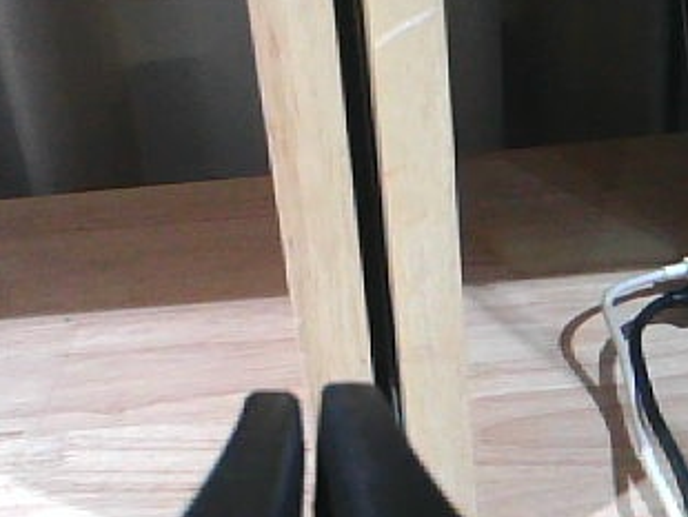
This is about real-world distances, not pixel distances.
[INFO] line length pixel (638, 345) to pixel (658, 3): 12.1 inches.
[INFO] line length pixel (453, 393) to pixel (496, 134): 14.5 inches.
[INFO] line length pixel (451, 480) to pixel (411, 345): 1.7 inches.
[INFO] camera-to-pixel (385, 43) distance: 9.5 inches.
